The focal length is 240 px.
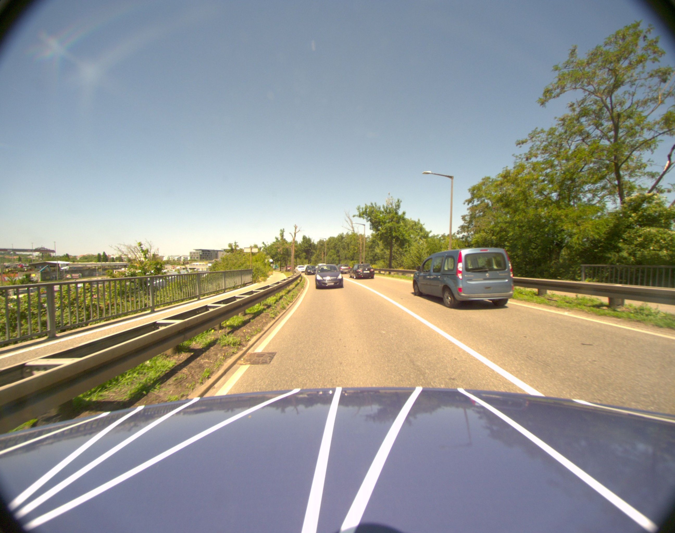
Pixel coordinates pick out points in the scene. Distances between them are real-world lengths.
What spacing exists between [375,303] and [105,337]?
769cm

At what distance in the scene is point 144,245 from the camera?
568 inches

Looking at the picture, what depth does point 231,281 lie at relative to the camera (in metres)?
12.2

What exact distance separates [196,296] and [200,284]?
2.49 metres

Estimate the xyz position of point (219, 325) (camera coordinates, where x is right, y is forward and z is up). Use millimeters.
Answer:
(-2156, 4281, -1023)

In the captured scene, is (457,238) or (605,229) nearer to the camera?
(605,229)

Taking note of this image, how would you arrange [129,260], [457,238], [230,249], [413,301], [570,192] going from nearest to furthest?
[413,301] < [570,192] < [129,260] < [457,238] < [230,249]

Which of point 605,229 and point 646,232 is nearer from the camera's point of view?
point 646,232

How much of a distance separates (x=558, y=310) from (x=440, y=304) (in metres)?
3.12

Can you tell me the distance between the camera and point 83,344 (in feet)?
14.3

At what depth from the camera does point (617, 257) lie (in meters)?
8.71

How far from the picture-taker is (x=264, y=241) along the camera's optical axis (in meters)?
67.1

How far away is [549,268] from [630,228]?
346 centimetres

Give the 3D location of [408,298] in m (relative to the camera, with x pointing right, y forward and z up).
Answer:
(2.96, 10.00, -1.25)

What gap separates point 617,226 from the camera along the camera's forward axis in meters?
8.85

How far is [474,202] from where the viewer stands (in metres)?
33.6

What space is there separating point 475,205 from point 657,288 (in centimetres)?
2965

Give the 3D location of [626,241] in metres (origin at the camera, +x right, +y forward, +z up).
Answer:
(10.97, 9.04, 1.05)

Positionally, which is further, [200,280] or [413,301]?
[200,280]

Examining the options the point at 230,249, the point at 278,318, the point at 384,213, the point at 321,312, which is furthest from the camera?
the point at 230,249

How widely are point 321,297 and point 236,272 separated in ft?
16.6

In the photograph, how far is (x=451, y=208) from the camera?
19954 mm

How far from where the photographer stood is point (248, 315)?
648 centimetres
